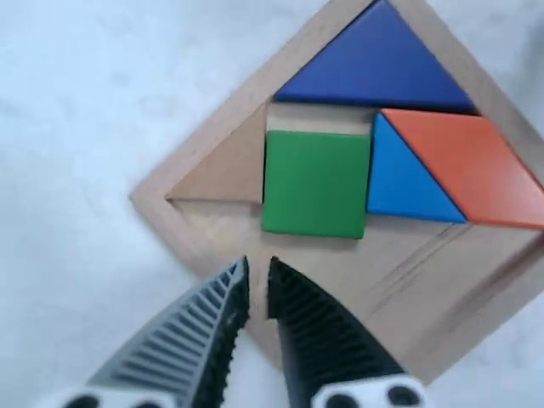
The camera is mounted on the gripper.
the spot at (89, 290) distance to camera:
0.147 m
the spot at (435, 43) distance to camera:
0.125 m
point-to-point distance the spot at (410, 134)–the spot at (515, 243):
0.053 m
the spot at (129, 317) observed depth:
0.146 m
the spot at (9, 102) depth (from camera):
0.146 m
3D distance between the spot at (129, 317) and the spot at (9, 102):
0.094 m
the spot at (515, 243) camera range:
0.133 m
